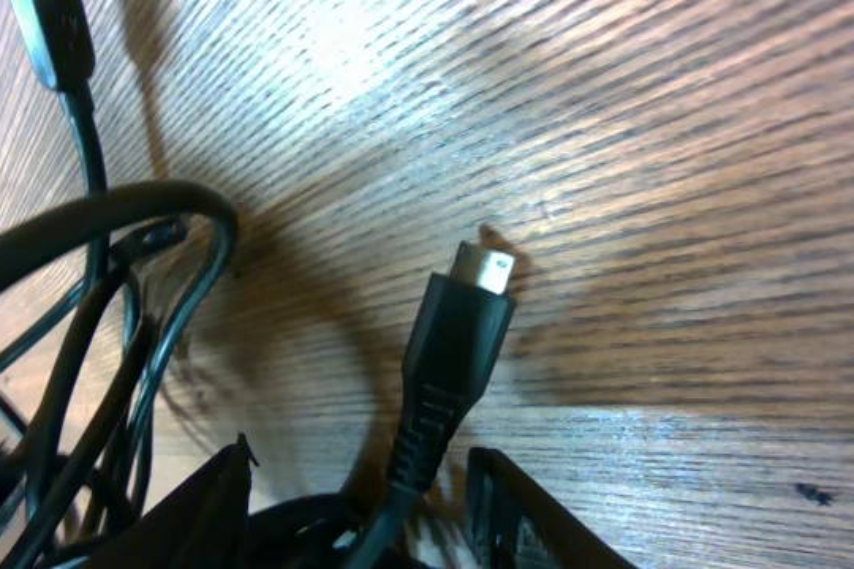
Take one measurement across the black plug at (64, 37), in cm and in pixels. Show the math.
Actual span ≈ 1.3 cm
Edges: (29, 50), (87, 29)
Apparent span = sqrt((87 - 29)^2 + (50 - 29)^2) = 62 px
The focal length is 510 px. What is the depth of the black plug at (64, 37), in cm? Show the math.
Distance = focal length * actual span / apparent span = 510 * 1.3 / 62 = 10.7 cm
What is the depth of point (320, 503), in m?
0.142
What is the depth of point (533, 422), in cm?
10.4
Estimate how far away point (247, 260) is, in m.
0.136
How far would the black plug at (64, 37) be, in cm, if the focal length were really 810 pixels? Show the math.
Distance = focal length * actual span / apparent span = 810 * 1.3 / 62 = 17.0 cm
